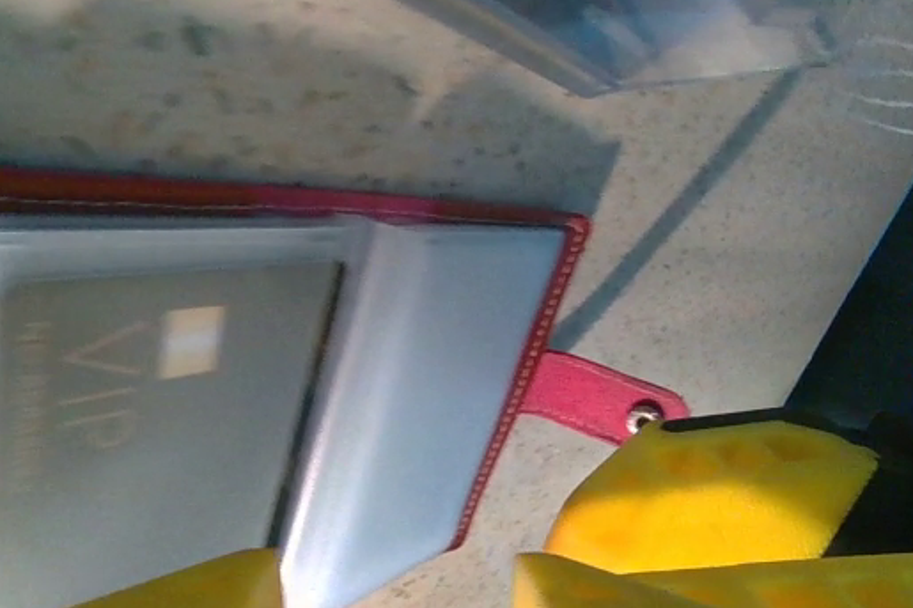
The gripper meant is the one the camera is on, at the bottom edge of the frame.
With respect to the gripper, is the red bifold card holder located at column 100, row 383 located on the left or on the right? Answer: left
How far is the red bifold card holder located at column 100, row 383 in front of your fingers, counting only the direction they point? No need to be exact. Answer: 1cm
